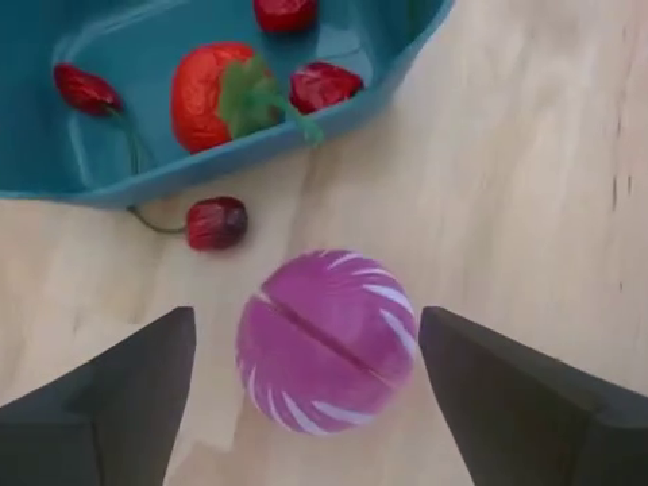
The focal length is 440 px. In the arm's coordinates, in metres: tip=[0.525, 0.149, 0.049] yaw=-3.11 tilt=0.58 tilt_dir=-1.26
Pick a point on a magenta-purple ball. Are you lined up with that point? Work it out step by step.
Magenta-purple ball: pixel (330, 342)
Where the gripper would land: (318, 321)
Gap right in the picture ≈ 0.003 m
Gap up in the picture ≈ -0.005 m
Picture right, in the arm's axes = (cos(yaw), sin(yaw)) = (cos(-3.11), sin(-3.11)) = (-1.000, -0.032)
Picture up, in the arm's axes = (-sin(yaw), cos(yaw)) = (0.032, -1.000)
Move = gap right * picture right + gap up * picture up = 0.003 * (-1.000, -0.032) + (-0.005) * (0.032, -1.000) = (-0.003, 0.005) m
Target = tip + move = (0.525, 0.149) + (-0.003, 0.005) = (0.522, 0.154) m
Distance to move = sqrt((-0.003)^2 + 0.005^2) = 0.006 m
Lined up (within 0.02 m)? 0.006 < 0.02, so yes
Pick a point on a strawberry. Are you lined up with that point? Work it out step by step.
Strawberry: pixel (216, 100)
Where the gripper would land: (318, 321)
Gap right in the picture ≈ -0.034 m
Gap up in the picture ≈ 0.073 m
Picture right, in the arm's axes = (cos(yaw), sin(yaw)) = (cos(-3.11), sin(-3.11)) = (-1.000, -0.032)
Picture up, in the arm's axes = (-sin(yaw), cos(yaw)) = (0.032, -1.000)
Move = gap right * picture right + gap up * picture up = -0.034 * (-1.000, -0.032) + 0.073 * (0.032, -1.000) = (0.036, -0.072) m
Target = tip + move = (0.525, 0.149) + (0.036, -0.072) = (0.561, 0.077) m
Distance to move = sqrt(0.036^2 + (-0.072)^2) = 0.080 m
Lined up (within 0.02 m)? 0.080 >= 0.02, so no
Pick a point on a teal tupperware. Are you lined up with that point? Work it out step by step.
Teal tupperware: pixel (145, 78)
Where the gripper would land: (318, 321)
Gap right in the picture ≈ -0.074 m
Gap up in the picture ≈ 0.101 m
Picture right, in the arm's axes = (cos(yaw), sin(yaw)) = (cos(-3.11), sin(-3.11)) = (-1.000, -0.032)
Picture up, in the arm's axes = (-sin(yaw), cos(yaw)) = (0.032, -1.000)
Move = gap right * picture right + gap up * picture up = -0.074 * (-1.000, -0.032) + 0.101 * (0.032, -1.000) = (0.077, -0.099) m
Target = tip + move = (0.525, 0.149) + (0.077, -0.099) = (0.602, 0.050) m
Distance to move = sqrt(0.077^2 + (-0.099)^2) = 0.125 m
Lined up (within 0.02 m)? 0.125 >= 0.02, so no
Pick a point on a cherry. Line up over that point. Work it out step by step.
Cherry: pixel (216, 223)
Where the gripper would land: (318, 321)
Gap right in the picture ≈ -0.037 m
Gap up in the picture ≈ 0.035 m
Picture right, in the arm's axes = (cos(yaw), sin(yaw)) = (cos(-3.11), sin(-3.11)) = (-1.000, -0.032)
Picture up, in the arm's axes = (-sin(yaw), cos(yaw)) = (0.032, -1.000)
Move = gap right * picture right + gap up * picture up = -0.037 * (-1.000, -0.032) + 0.035 * (0.032, -1.000) = (0.038, -0.034) m
Target = tip + move = (0.525, 0.149) + (0.038, -0.034) = (0.563, 0.115) m
Distance to move = sqrt(0.038^2 + (-0.034)^2) = 0.051 m
Already lined up (within 0.02 m)? 0.051 >= 0.02, so no
